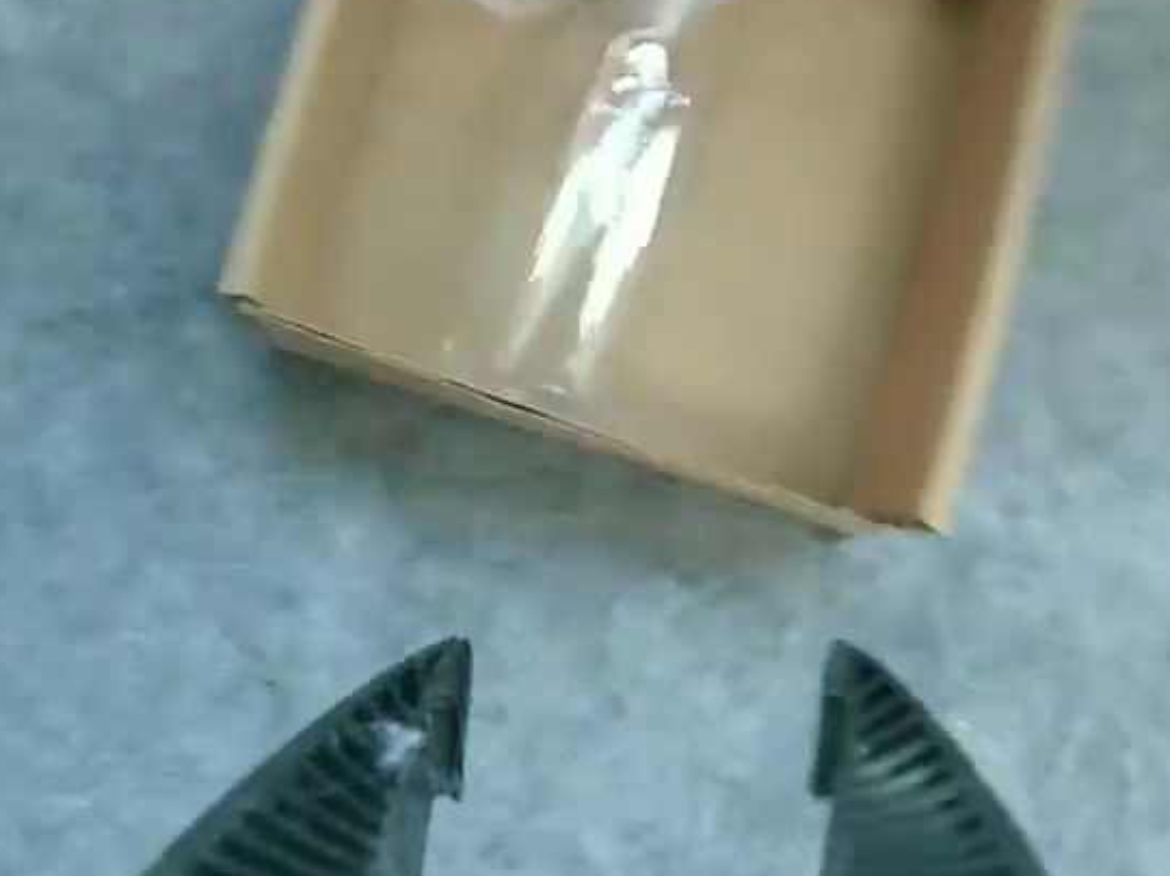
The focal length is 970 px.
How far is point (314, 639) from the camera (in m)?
0.229
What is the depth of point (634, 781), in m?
0.232
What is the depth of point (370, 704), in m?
0.109
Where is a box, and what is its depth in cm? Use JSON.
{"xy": [933, 383], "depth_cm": 21.4}
